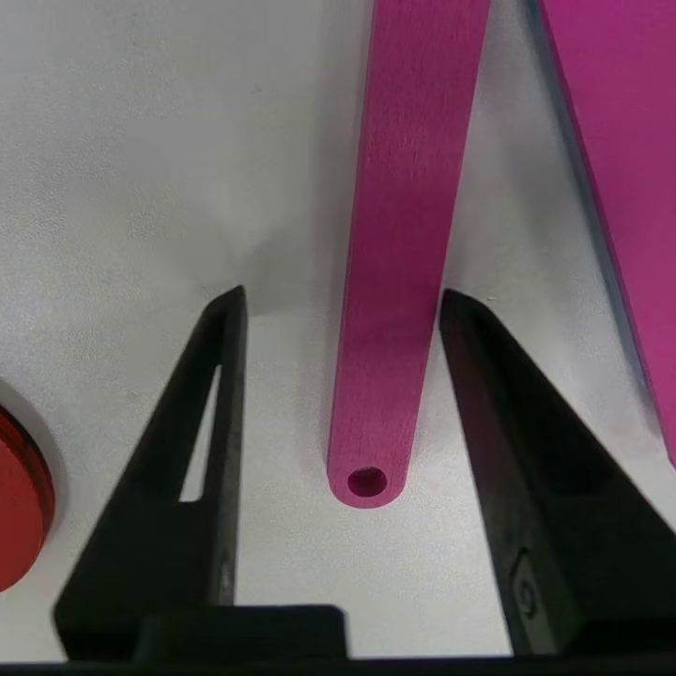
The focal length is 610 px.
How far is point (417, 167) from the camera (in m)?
0.105
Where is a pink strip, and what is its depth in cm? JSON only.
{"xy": [425, 40], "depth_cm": 9.6}
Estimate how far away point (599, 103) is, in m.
0.100
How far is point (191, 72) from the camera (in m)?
0.108
